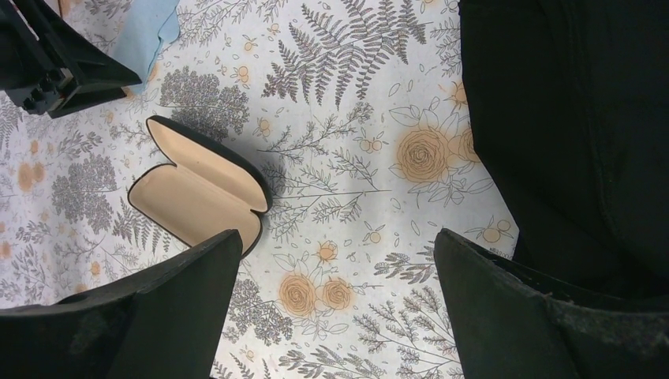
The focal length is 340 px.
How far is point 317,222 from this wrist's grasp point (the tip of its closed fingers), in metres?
0.160

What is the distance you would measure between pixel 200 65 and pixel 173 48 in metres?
0.048

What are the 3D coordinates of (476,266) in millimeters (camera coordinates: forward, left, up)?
(104, -42, -22)

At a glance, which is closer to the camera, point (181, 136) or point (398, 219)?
point (398, 219)

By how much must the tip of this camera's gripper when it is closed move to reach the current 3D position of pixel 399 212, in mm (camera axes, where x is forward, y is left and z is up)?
(126, -51, 3)

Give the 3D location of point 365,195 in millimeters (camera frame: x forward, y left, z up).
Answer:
(287, -23, -2)

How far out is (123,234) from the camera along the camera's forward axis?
1.405ft

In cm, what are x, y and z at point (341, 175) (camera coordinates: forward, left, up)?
(29.6, -0.3, 1.5)

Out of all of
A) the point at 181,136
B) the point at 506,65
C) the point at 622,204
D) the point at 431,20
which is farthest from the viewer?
the point at 181,136

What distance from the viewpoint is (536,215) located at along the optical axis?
219mm

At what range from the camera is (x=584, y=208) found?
0.207 meters

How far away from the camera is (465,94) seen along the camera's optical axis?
0.250 m

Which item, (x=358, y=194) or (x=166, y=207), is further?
(x=166, y=207)

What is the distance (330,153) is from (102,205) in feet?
1.108

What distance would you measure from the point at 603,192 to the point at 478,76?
0.108 m

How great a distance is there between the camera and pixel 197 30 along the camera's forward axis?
35.8cm

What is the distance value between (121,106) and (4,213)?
350mm

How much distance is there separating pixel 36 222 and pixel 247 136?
42.8 cm

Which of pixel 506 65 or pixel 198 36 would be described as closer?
pixel 506 65

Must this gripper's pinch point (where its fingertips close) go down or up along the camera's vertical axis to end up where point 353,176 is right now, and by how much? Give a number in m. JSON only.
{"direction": "up", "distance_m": 0.033}

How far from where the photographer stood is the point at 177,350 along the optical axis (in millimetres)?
93

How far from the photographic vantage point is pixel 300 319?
0.321m

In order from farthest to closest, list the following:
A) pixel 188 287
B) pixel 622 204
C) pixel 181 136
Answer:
pixel 181 136 → pixel 622 204 → pixel 188 287

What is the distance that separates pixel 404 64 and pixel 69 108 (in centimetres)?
34.7

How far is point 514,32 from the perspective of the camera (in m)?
0.225

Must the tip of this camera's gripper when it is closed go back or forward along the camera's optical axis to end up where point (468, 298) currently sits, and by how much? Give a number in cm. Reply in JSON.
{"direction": "back", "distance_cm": 3.9}

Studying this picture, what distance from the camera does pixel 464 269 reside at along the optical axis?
113 mm
